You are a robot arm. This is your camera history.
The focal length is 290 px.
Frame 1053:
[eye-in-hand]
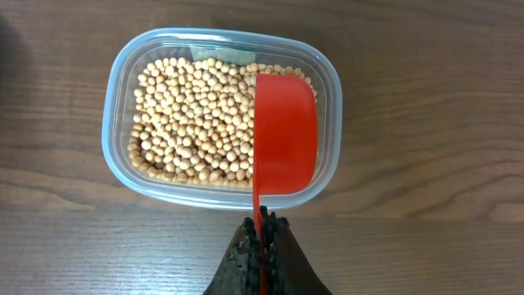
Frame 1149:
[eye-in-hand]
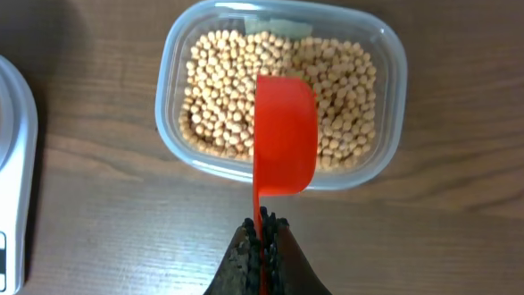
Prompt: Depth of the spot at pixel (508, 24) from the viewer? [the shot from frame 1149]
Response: 25.1 cm

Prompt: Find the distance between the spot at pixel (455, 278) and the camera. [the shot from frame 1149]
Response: 24.9 cm

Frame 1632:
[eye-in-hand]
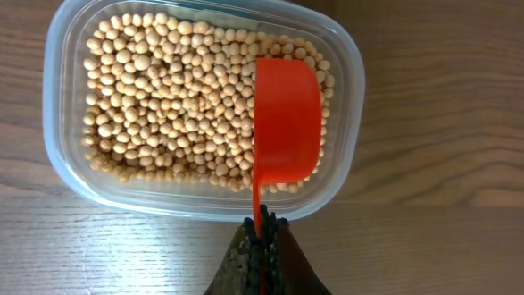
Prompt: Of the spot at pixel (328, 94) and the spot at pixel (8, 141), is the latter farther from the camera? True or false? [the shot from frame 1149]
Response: True

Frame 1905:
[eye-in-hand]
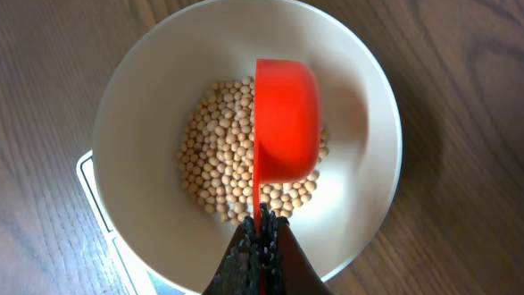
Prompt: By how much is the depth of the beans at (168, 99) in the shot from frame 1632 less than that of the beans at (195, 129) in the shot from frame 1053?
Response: 4.4 cm

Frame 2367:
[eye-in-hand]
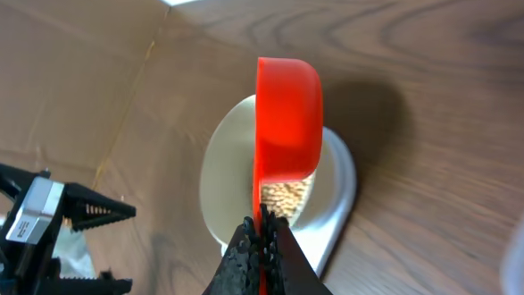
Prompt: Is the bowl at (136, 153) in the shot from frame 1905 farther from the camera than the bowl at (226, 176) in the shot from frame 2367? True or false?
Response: False

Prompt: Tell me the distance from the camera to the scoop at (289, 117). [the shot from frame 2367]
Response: 10.0 cm

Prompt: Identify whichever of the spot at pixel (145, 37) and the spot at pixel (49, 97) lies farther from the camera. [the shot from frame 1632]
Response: The spot at pixel (145, 37)

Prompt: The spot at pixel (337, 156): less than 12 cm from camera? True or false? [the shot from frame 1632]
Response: False

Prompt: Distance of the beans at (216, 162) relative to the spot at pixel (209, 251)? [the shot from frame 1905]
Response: 6.3 cm

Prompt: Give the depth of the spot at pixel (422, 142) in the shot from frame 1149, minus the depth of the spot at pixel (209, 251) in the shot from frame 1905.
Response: 7.3 cm

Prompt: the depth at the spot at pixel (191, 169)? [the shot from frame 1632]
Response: 17.7 cm

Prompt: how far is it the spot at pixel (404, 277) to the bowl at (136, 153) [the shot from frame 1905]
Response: 22.3 cm

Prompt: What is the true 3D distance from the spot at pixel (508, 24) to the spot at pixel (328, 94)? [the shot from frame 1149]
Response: 18.7 cm

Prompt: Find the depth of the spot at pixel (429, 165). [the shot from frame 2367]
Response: 28.0 cm

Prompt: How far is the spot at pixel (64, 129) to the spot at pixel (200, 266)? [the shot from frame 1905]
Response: 21.4 cm

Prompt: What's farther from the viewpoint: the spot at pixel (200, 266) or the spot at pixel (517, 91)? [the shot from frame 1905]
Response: The spot at pixel (517, 91)

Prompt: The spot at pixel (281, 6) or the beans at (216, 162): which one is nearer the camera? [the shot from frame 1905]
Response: The spot at pixel (281, 6)

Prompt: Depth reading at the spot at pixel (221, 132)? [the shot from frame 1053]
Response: 21.1 cm

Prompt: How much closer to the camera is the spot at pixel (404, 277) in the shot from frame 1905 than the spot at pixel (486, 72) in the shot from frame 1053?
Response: 5.5 cm

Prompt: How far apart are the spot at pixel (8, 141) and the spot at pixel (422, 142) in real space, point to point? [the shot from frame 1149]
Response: 35.1 cm

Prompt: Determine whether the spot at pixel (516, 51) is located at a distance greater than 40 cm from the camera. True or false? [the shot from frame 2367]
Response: False

